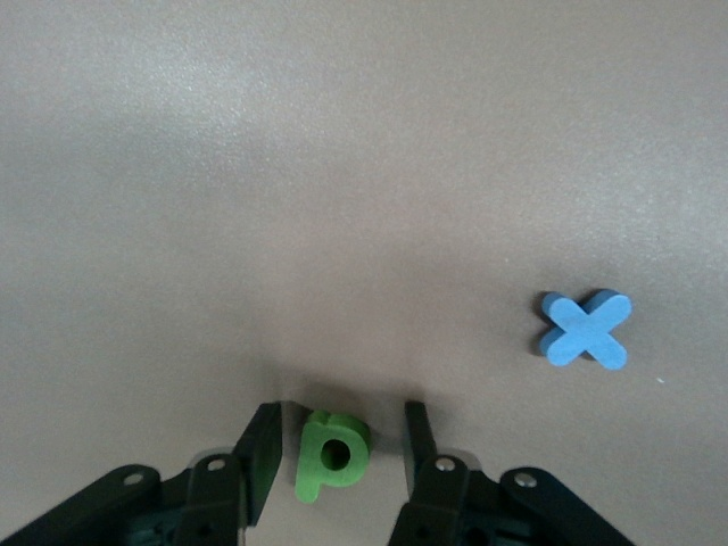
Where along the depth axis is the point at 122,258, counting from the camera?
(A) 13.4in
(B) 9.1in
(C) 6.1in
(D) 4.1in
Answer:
C
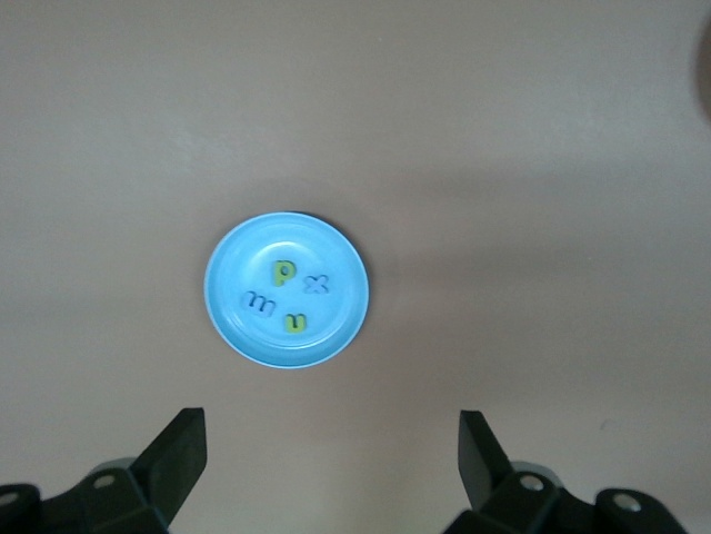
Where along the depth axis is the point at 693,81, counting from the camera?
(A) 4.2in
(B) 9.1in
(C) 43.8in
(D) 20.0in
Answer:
D
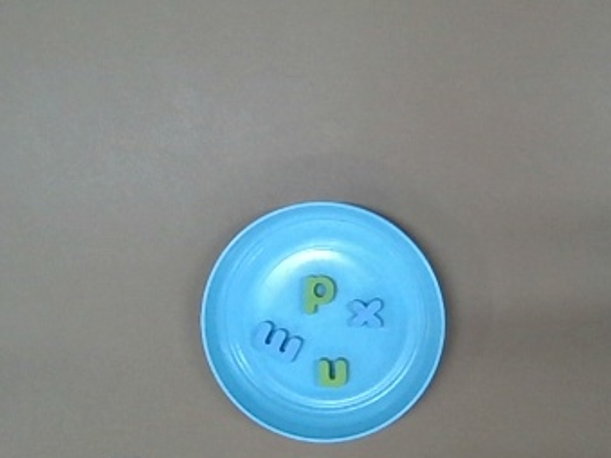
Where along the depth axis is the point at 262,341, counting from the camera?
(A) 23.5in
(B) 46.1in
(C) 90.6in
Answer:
A
